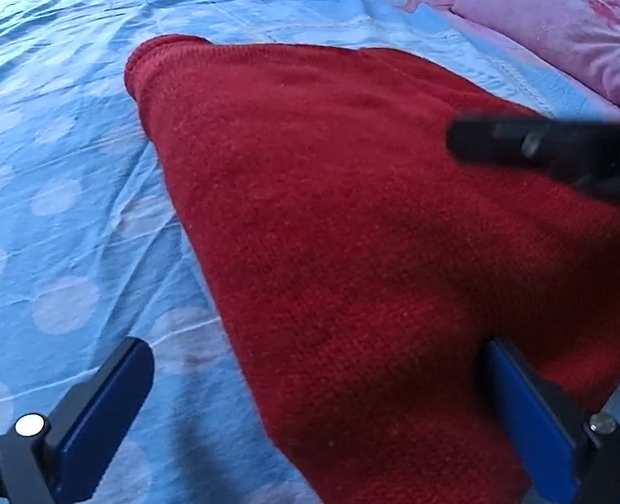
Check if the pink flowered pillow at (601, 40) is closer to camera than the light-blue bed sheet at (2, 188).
no

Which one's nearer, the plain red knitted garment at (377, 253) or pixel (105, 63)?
the plain red knitted garment at (377, 253)

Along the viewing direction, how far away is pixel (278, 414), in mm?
~90 millimetres

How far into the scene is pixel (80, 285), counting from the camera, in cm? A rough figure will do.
~14 centimetres

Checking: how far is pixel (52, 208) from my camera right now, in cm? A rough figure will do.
~17 centimetres

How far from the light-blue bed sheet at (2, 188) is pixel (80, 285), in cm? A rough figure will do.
~10 centimetres

